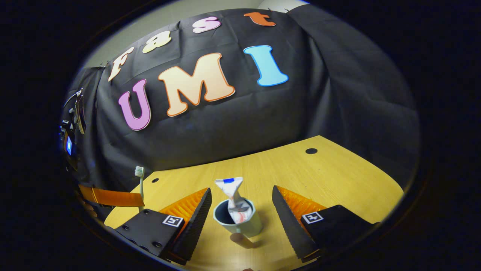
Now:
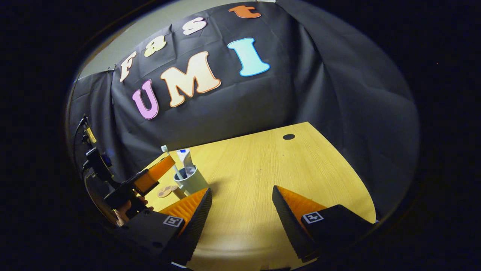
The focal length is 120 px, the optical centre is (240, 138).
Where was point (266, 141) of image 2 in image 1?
[290, 158]
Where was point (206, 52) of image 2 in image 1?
[218, 54]
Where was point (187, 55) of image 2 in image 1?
[195, 55]
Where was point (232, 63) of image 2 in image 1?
[248, 69]
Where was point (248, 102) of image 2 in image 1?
[264, 115]
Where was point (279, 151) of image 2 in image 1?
[312, 165]
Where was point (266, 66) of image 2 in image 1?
[285, 77]
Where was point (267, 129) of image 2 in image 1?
[281, 145]
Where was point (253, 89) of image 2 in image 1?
[269, 101]
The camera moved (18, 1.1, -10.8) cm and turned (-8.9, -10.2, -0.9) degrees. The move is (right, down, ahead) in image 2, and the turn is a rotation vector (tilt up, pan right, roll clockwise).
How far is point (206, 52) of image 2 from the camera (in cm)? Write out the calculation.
Same point in image 1: (218, 54)
Lens distortion: too large to triangulate
Depth ≈ 52.1 cm
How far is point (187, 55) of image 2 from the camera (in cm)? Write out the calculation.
Same point in image 1: (195, 55)
Lens distortion: too large to triangulate
Depth ≈ 52.9 cm
